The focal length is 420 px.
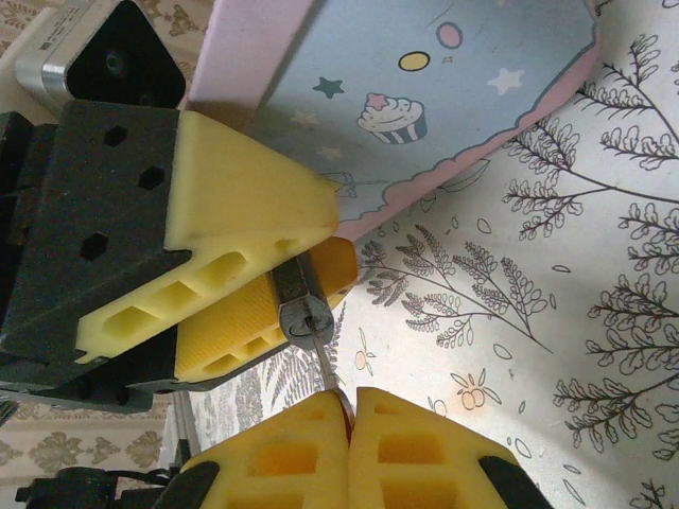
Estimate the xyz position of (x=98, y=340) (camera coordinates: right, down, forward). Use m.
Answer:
(-0.052, 0.018, 0.087)

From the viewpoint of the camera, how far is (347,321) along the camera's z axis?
0.628 feet

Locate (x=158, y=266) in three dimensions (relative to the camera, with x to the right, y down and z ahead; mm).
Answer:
(-35, 2, 79)

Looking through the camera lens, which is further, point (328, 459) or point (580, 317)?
point (580, 317)

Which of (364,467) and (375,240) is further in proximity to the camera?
(375,240)

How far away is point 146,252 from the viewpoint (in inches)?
3.05

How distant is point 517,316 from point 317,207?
0.060 meters

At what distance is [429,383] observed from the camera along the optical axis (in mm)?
135

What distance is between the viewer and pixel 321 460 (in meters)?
0.064

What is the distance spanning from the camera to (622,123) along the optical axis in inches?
3.61

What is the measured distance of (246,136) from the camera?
0.318 ft

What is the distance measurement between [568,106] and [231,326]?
0.109 metres

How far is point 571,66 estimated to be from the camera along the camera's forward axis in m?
0.090

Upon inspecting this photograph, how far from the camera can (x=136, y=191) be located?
85 millimetres

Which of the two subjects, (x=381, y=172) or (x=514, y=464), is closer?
(x=514, y=464)

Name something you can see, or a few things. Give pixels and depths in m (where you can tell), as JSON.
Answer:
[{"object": "padlock", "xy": [299, 308], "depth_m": 0.098}, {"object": "key", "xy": [327, 366]}]

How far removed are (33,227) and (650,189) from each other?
12.8 cm

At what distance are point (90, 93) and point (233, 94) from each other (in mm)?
70
